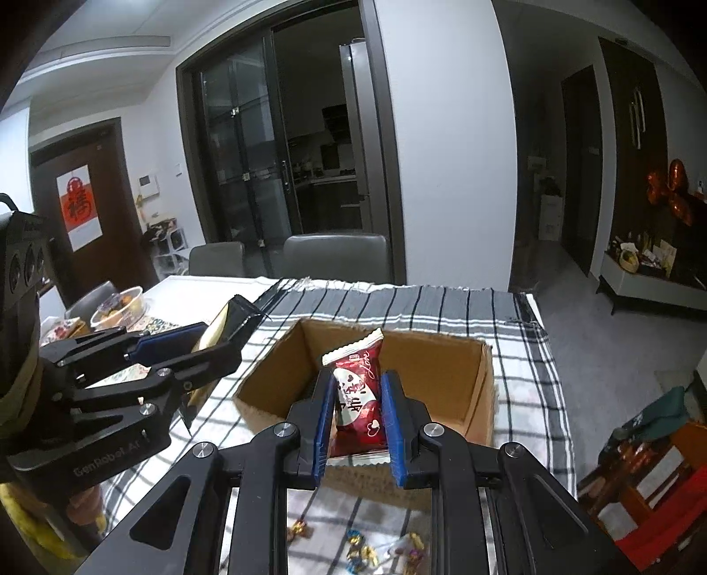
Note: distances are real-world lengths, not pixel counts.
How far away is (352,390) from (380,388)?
0.013m

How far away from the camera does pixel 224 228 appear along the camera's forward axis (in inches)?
76.44

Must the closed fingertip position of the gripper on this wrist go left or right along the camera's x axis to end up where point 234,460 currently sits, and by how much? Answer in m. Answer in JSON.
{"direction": "left", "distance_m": 0.038}

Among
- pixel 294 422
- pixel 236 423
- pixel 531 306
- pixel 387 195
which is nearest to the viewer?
pixel 294 422

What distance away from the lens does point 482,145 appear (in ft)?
3.334

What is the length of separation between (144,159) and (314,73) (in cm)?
247.9

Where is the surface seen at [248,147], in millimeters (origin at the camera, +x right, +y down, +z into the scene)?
(-734, -1049, 1502)

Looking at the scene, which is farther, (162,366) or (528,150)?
(528,150)

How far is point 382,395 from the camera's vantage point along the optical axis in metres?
0.115

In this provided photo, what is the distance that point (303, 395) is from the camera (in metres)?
0.360

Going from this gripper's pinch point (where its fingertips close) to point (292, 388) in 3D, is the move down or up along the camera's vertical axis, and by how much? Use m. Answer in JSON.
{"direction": "down", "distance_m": 0.072}

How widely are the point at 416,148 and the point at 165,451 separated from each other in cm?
142.0

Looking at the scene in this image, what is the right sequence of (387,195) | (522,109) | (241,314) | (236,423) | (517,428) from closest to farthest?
(241,314), (517,428), (236,423), (387,195), (522,109)

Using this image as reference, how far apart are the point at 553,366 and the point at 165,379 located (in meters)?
0.515

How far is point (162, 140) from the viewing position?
1.496 metres

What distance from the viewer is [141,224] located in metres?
1.754

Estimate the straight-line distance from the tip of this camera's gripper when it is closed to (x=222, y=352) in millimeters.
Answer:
73

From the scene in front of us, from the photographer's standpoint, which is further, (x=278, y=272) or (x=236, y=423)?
(x=278, y=272)

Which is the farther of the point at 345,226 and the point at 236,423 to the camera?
the point at 345,226

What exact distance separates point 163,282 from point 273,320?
81.3cm

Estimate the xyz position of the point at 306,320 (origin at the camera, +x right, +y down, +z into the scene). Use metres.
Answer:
(-0.064, 0.020, 0.339)

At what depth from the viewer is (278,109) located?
4.200ft

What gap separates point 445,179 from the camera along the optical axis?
46.22 inches

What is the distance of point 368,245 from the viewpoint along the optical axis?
29.99 inches

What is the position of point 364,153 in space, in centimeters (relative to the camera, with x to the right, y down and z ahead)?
(3.9, -88.3, 142.4)

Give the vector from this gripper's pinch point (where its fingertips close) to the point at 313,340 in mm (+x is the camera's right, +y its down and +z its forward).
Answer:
(-59, 11, 222)

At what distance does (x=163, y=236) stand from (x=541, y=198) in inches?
153.86
